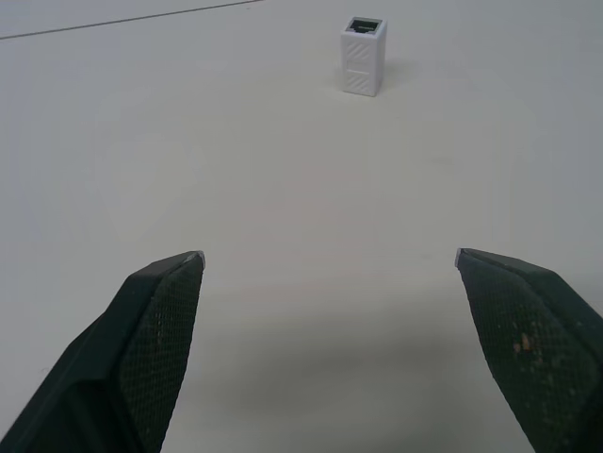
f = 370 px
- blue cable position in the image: Not visible.
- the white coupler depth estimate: 8 in.
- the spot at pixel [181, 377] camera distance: 3 in.
